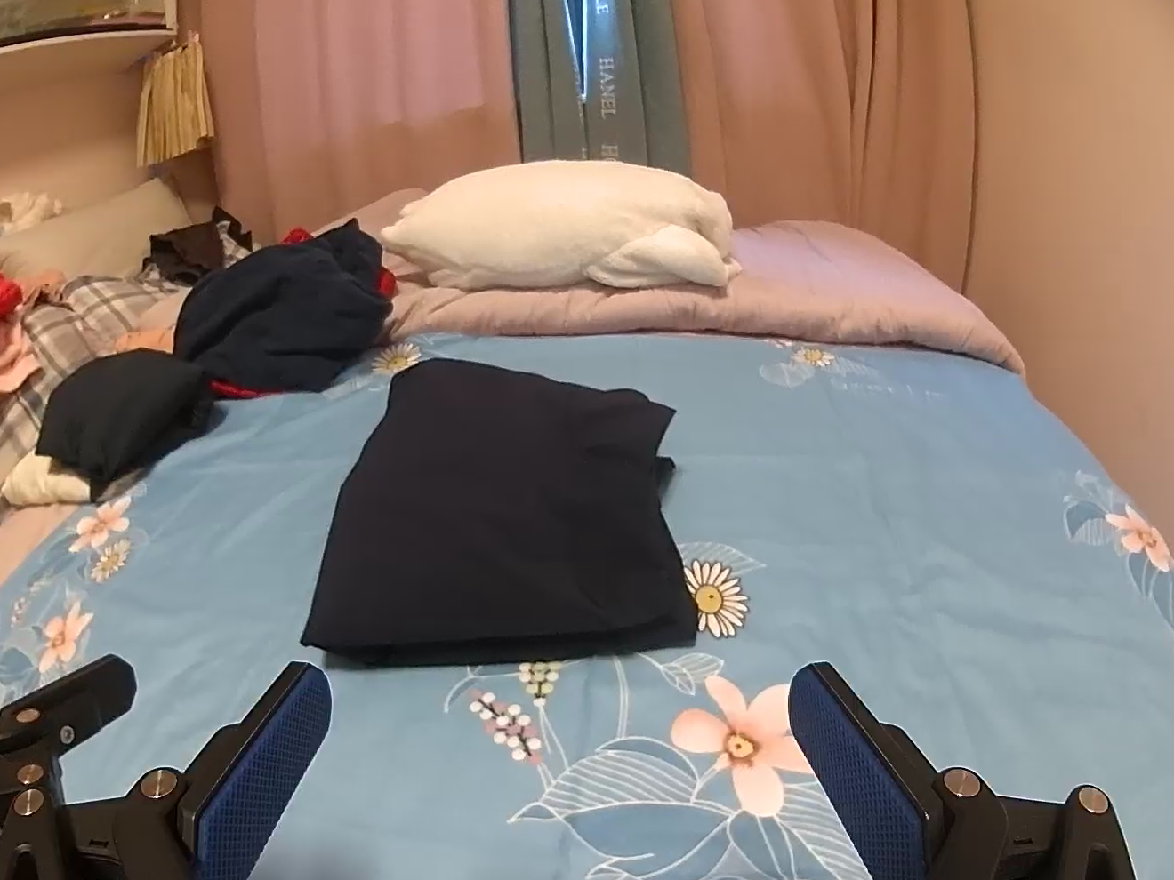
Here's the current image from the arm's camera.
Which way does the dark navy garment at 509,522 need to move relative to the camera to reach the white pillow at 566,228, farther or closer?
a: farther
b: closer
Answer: a
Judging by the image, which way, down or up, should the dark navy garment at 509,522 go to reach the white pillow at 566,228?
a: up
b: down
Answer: a
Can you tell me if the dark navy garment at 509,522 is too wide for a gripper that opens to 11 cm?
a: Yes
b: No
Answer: a
